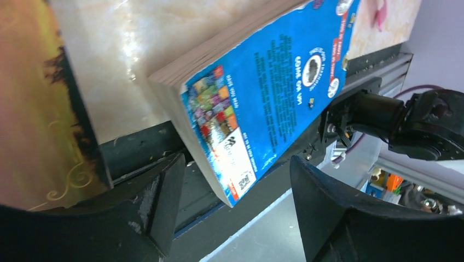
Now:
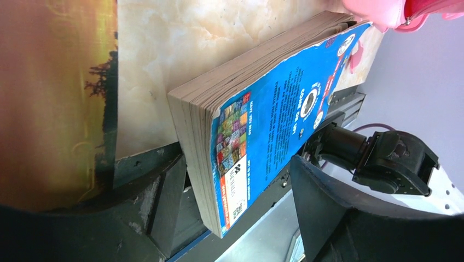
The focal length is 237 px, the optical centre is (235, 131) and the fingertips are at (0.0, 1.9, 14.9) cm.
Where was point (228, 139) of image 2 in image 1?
[210, 113]
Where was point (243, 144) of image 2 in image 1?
[232, 117]
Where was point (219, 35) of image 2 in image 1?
[190, 17]
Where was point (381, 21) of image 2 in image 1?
out of view
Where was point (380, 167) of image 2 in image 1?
[417, 132]
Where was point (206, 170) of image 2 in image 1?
[195, 142]
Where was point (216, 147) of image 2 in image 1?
[198, 120]
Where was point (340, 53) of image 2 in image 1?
[340, 12]
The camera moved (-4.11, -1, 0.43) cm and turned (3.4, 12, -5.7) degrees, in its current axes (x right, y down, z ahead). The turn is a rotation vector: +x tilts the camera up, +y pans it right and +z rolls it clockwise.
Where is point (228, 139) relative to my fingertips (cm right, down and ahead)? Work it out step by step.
Same point in image 1: (210, 113)
Lens distortion: small
Without the rotation = (210, 113) rotated by (-3.4, -12, 5.7) degrees = (159, 122)
Parallax in x = 159 − 228 = -69 px
Pixels from centre = 159 − 235 = -76 px
Depth = (focal length × move right − pixels from centre × move ahead) / parallax = (237 × (-4.11) − (-76) × 0.43) / (-69) = (-974.07 − (-32.68)) / (-69) = -941.39 / (-69) = 13.6 cm
Right of the camera = (x − centre x) × depth / focal length = (228 − 235) × 13.6 / 237 = -0.4 cm
Down from the camera = (y − centre y) × depth / focal length = (139 − 131) × 13.6 / 237 = 0.5 cm
From the fingertips = (right, down, depth) − fingertips = (-0.4, 0.5, 13.6) − (0.0, 1.9, 14.9) = (-0.4, -1.4, -1.3) cm
Between the fingers? no
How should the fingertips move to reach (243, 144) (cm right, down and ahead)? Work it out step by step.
Same point in image 1: (232, 117)
Lens distortion: small
Without the rotation = (232, 117) rotated by (-3.4, -12, 5.7) degrees = (182, 128)
Parallax in x = 182 − 243 = -61 px
Pixels from centre = 182 − 235 = -53 px
Depth = (focal length × move right − pixels from centre × move ahead) / parallax = (237 × (-4.11) − (-53) × 0.43) / (-61) = (-974.07 − (-22.79)) / (-61) = -951.28 / (-61) = 15.6 cm
Right of the camera = (x − centre x) × depth / focal length = (243 − 235) × 15.6 / 237 = 0.5 cm
Down from the camera = (y − centre y) × depth / focal length = (144 − 131) × 15.6 / 237 = 0.9 cm
From the fingertips = (right, down, depth) − fingertips = (0.5, 0.9, 15.6) − (0.0, 1.9, 14.9) = (0.5, -1.0, 0.7) cm
Between the fingers? maybe
